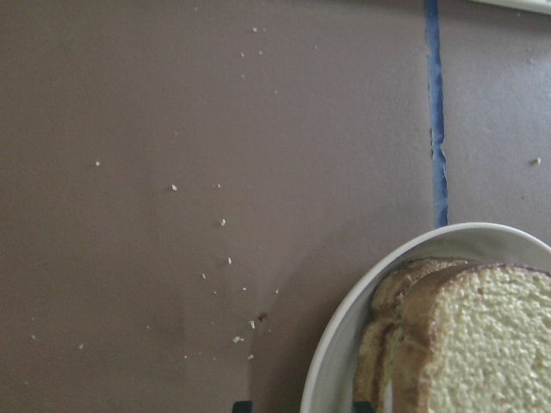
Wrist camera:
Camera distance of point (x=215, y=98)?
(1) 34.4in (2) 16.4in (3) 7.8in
(3)
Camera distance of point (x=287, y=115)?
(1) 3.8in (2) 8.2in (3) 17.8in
(2)
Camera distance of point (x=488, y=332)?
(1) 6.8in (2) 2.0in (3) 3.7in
(1)
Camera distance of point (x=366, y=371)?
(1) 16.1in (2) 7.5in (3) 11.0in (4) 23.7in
(2)
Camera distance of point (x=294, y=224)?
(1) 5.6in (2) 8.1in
(2)
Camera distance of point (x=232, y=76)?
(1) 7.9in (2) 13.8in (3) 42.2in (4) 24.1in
(1)
